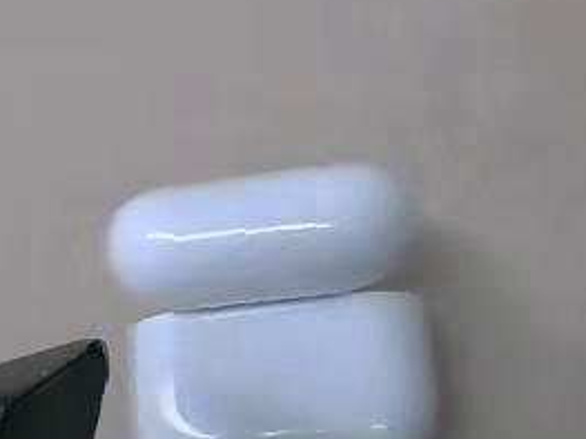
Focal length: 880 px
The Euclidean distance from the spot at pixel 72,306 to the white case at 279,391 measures 47 mm.
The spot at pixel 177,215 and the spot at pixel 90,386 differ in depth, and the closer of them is the spot at pixel 90,386.
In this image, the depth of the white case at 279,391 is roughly 129 mm.
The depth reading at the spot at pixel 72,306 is 156 mm.
